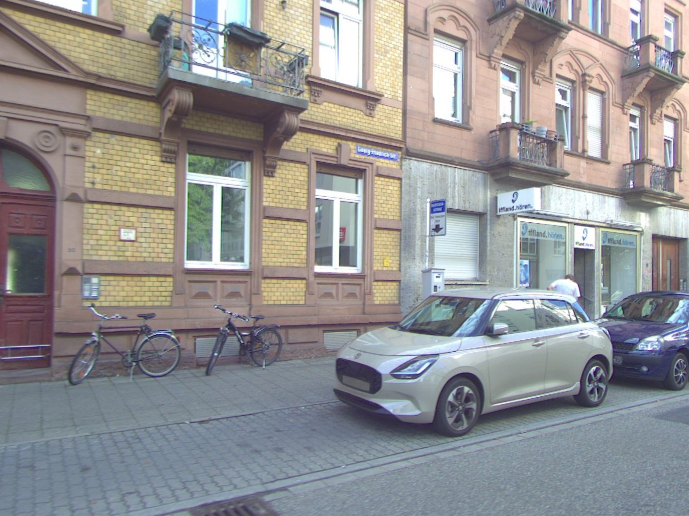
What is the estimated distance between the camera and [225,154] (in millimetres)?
8938

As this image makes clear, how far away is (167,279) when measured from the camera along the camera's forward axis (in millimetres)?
8148

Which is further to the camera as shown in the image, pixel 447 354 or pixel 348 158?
pixel 348 158

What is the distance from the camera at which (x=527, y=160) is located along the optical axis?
39.8ft

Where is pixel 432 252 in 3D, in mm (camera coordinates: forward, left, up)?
(11630, -2061, 132)

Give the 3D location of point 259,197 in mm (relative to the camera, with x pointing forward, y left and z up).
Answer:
(9074, 1556, 1062)

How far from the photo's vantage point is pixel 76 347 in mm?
7234

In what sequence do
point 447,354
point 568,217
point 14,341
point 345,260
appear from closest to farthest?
point 447,354 → point 14,341 → point 345,260 → point 568,217

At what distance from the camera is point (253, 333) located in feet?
27.3

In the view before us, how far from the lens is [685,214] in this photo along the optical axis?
58.7 feet

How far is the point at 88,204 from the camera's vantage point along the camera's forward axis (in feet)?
24.8

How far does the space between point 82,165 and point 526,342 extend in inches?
266

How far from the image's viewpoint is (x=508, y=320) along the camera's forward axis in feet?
21.1

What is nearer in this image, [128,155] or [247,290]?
[128,155]

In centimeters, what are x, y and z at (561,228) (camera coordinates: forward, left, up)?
(1392, -605, 79)

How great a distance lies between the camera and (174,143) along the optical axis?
27.2ft

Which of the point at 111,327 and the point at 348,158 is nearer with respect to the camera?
the point at 111,327

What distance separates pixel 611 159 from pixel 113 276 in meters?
14.6

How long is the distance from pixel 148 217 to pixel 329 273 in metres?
3.57

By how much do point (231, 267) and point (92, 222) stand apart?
2.33 meters

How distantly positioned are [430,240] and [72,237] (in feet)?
23.3

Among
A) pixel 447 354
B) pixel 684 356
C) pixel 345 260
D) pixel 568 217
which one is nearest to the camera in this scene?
pixel 447 354

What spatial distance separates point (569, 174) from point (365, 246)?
7449 mm
